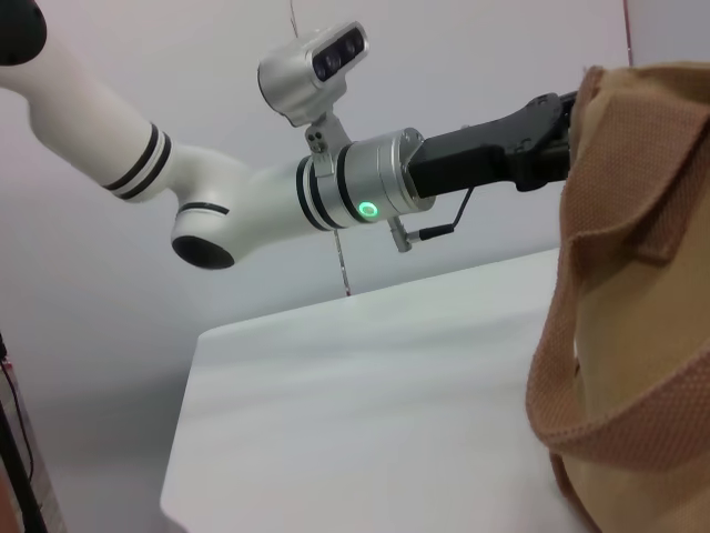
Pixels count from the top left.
Measured from the camera, the farther of point [439, 352] and point [222, 303] is point [222, 303].
Comparing how far point [12, 253] and point [428, 366] are from the camera, the farther is point [12, 253].
In camera coordinates, point [151, 82] has a depth of 78 cm.
The depth of point [467, 301] is 72 cm.
The camera's distance to point [193, 17] comes out to 77 cm.
